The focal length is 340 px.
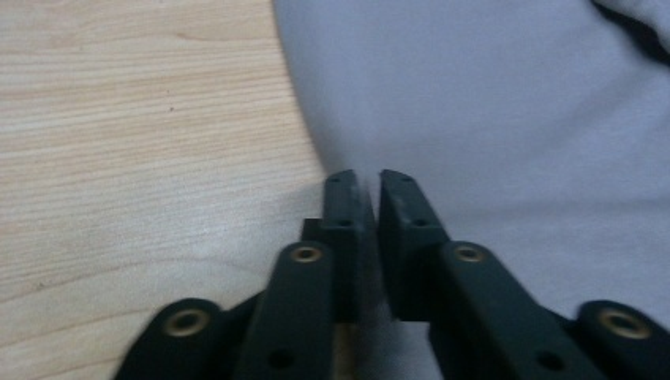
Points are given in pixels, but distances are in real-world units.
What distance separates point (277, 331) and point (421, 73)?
0.11m

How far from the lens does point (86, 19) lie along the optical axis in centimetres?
14.9

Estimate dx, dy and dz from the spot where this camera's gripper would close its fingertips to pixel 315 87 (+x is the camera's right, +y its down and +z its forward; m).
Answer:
(-0.017, -0.044, 0.009)

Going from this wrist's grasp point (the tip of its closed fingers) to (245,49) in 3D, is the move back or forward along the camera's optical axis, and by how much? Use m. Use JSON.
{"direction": "forward", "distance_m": 0.032}

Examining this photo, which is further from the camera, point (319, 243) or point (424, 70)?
point (424, 70)

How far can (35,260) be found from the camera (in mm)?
103

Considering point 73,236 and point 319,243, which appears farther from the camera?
point 73,236

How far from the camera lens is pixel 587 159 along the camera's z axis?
4.57 inches

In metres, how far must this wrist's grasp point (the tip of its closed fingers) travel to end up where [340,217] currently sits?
0.04

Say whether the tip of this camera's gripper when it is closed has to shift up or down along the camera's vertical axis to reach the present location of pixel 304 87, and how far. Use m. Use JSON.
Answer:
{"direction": "up", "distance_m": 0.044}

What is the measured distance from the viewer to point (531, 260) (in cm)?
9.6

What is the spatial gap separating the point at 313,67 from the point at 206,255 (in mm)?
76

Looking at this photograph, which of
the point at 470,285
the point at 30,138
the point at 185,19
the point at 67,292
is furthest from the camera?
the point at 185,19

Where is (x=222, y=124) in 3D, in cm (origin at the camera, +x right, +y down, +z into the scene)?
(-4.2, -2.5, 12.8)

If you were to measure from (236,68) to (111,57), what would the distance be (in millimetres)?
52

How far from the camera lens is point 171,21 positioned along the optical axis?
0.15 m

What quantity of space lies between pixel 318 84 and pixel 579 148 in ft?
0.31

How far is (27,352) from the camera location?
0.303 ft

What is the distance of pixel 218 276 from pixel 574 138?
0.424 ft

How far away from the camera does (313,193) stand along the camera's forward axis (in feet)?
0.38

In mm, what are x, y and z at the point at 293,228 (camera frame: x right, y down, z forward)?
(-14, 12, 111)

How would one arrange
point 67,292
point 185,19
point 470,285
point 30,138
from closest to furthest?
1. point 470,285
2. point 67,292
3. point 30,138
4. point 185,19

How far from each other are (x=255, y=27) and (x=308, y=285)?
0.428 feet

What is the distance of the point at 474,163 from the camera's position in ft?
0.36

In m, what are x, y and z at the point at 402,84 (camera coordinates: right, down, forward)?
(0.025, -0.039, 0.127)

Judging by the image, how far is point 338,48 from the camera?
13.3cm

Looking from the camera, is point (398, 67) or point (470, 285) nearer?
point (470, 285)
